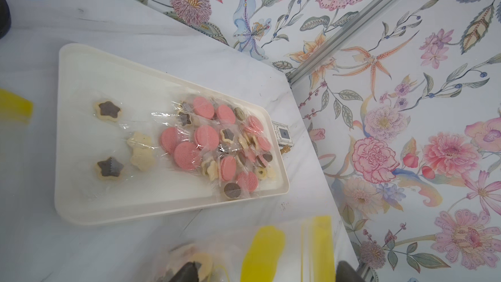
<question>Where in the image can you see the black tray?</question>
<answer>There isn't a black tray in this view.</answer>
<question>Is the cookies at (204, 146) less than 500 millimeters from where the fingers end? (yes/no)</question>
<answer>yes</answer>
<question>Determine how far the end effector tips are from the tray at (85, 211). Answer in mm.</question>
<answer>232 millimeters</answer>
